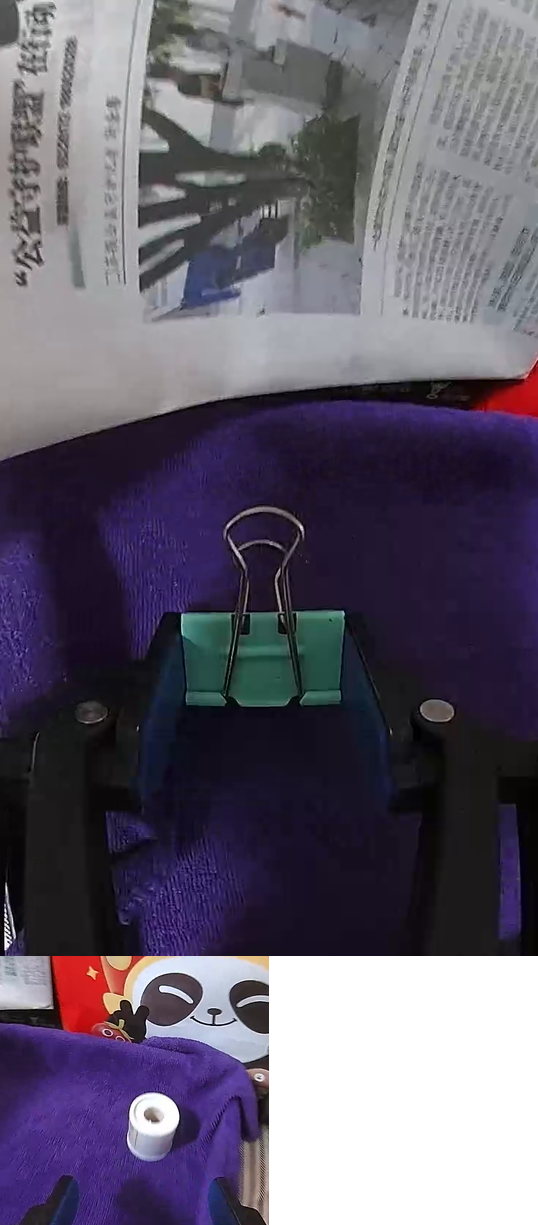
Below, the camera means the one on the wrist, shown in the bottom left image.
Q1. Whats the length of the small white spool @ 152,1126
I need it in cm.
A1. ~4.2 centimetres

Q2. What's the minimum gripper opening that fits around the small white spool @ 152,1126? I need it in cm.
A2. ~2.7 centimetres

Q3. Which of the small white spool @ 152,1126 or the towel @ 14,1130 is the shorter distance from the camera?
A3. The small white spool

